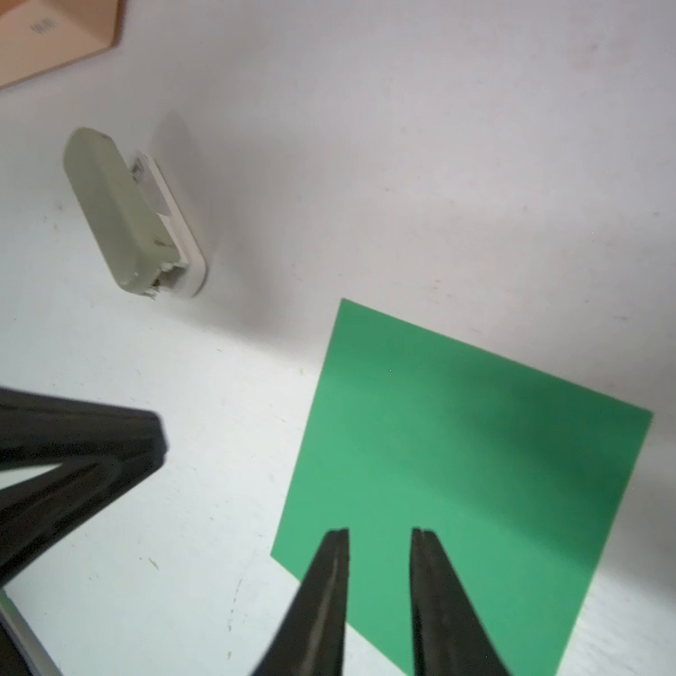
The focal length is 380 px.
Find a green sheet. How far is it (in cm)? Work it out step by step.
Pixel: (453, 442)
Endpoints: (298, 458), (595, 567)
Size in the image = √((595 - 298)² + (567 - 458)²) = 316 px
Actual size ≈ 11.6 cm
Distance = focal length × actual size / size in the image = 380 × 11.6 / 316 = 13.9 cm
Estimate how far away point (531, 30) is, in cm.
13.3
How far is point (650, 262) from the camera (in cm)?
11.3
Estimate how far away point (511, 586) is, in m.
0.127
